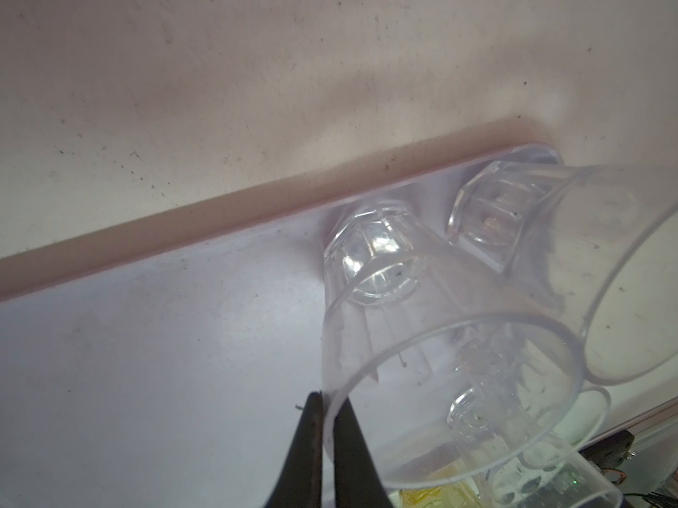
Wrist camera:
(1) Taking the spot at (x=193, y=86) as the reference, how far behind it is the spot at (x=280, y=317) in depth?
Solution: Roughly 56 millimetres
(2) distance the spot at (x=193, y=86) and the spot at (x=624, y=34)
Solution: Roughly 233 millimetres
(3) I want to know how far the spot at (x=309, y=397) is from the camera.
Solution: Roughly 90 millimetres
